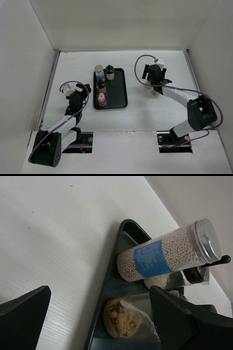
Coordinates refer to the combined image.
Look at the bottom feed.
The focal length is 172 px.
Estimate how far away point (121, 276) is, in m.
0.303
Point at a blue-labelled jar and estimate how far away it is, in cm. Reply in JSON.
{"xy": [165, 253], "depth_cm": 23.8}
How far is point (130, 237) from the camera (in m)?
0.354
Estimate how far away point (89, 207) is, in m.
0.294
